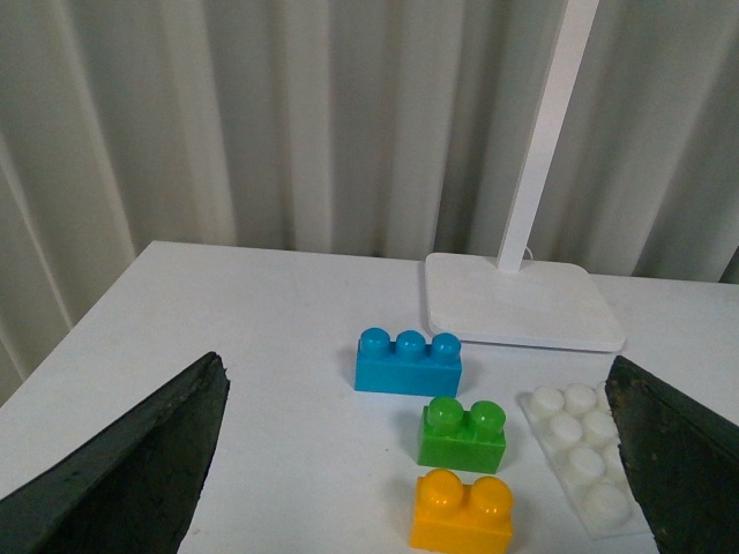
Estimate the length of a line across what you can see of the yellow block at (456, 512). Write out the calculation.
True size ≈ 6.3 cm
Opposite edges: (415, 507), (512, 519)
Size in the image = √((512 − 415)² + (519 − 507)²) = 98 px
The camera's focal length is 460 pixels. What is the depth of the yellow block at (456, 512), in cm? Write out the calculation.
Distance from the camera = focal length × true size ÷ size in the image = 460 × 6.3 ÷ 98 = 29.6 cm
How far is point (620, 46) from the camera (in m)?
0.565
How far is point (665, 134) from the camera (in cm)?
58.4
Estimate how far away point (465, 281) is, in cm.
58.5
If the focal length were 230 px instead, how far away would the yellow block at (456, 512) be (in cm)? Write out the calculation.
Distance from the camera = focal length × true size ÷ size in the image = 230 × 6.3 ÷ 98 = 14.8 cm
